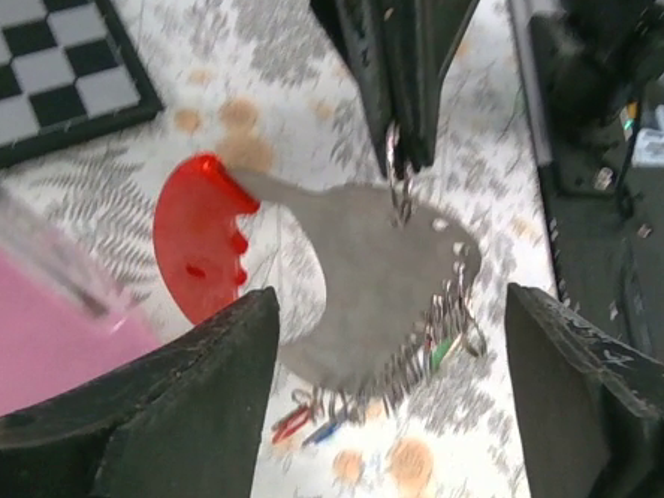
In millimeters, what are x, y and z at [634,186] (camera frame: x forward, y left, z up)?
(510, -253, 52)

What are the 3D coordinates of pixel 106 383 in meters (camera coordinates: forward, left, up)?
(0.093, 0.031, -0.018)

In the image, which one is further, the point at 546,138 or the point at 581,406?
the point at 546,138

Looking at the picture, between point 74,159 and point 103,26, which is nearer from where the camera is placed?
point 74,159

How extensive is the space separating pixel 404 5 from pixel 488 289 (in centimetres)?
36.3

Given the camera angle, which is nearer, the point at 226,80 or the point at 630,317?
the point at 630,317

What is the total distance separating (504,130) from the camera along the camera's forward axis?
0.531 metres

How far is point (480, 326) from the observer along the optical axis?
0.450 meters

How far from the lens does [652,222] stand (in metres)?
0.495

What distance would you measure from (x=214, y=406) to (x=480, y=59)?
526 millimetres

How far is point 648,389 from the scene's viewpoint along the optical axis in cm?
8.3

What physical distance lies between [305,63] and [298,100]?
0.135 ft

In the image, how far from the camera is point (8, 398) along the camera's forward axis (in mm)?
349

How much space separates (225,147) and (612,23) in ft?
0.979

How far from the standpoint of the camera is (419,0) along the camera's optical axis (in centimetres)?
12.6

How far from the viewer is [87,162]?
0.489 m

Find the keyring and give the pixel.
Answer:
[374, 281]

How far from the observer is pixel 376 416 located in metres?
0.418
